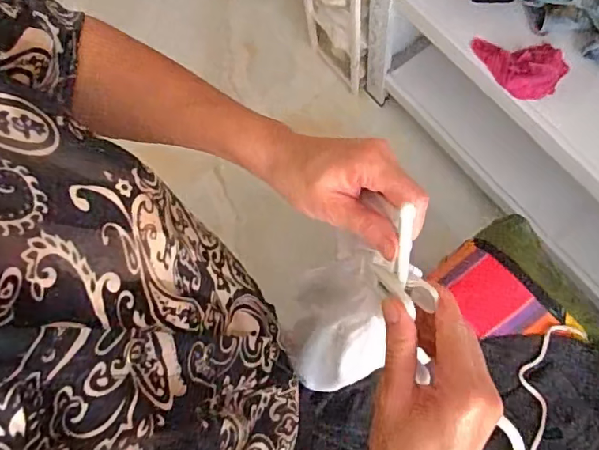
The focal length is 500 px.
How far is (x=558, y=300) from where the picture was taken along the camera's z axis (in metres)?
0.825

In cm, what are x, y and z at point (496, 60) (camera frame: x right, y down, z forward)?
(41.6, -34.7, 98.1)

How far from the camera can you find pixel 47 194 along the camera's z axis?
253 mm

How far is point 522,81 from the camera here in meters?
0.950

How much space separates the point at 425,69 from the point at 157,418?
1418 millimetres

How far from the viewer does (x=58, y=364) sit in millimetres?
236

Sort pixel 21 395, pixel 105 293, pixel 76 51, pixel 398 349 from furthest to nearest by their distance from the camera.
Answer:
pixel 76 51
pixel 398 349
pixel 105 293
pixel 21 395

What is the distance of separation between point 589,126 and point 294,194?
0.895 metres

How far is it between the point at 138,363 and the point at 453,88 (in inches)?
55.77

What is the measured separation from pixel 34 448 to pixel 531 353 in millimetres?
777

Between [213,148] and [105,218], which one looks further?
[213,148]

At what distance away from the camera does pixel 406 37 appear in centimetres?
145.0

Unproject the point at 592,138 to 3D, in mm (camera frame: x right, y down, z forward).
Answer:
(626, -184, 988)

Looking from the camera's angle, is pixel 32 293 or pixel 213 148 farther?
pixel 213 148

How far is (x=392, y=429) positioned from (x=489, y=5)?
987 millimetres

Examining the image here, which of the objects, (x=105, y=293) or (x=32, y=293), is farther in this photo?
(x=105, y=293)

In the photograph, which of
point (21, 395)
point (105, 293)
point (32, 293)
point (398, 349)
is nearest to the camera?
point (21, 395)

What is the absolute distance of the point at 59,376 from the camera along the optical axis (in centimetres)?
23.7

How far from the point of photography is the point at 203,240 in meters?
0.364

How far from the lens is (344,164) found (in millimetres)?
346

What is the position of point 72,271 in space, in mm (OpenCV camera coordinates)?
(-108, 21, 257)

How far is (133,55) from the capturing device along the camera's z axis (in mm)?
409

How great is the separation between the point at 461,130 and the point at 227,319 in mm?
1347
